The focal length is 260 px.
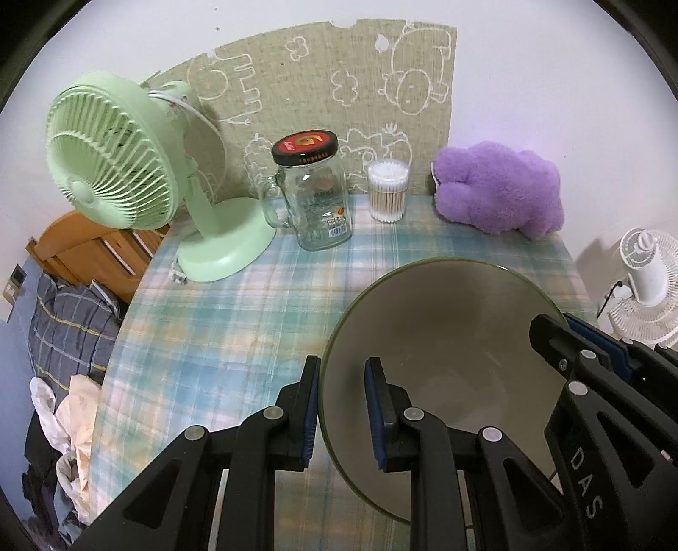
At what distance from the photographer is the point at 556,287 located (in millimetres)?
267

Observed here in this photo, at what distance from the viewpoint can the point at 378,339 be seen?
0.425 feet

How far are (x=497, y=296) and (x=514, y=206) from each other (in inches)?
9.91

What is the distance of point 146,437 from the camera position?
0.688 feet

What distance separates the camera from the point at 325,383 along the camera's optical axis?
10.1 cm

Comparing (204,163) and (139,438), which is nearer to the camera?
(139,438)

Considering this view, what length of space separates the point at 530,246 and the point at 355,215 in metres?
0.273

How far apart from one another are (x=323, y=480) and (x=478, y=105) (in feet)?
1.579

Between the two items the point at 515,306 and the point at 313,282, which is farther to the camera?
the point at 313,282

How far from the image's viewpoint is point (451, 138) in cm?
30.8

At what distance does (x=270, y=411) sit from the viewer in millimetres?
76

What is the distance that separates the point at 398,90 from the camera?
0.260 meters

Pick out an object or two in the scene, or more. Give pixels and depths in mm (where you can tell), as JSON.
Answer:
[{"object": "green desk fan", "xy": [127, 170]}, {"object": "cotton swab tub", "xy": [388, 191], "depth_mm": 311}, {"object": "large bowl", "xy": [458, 339], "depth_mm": 142}, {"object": "plaid-covered table", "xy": [237, 322], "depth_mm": 289}, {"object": "purple plush toy", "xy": [500, 187], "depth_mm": 277}, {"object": "black lid", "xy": [305, 149], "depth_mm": 226}]

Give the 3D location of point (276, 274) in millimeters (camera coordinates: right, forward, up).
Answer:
(-83, 323, 27)

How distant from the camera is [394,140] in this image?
1.072 ft

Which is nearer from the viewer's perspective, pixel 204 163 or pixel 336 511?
pixel 336 511

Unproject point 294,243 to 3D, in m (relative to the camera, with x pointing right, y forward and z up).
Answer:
(-0.066, 0.354, 0.073)

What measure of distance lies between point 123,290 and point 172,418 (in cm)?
75.3
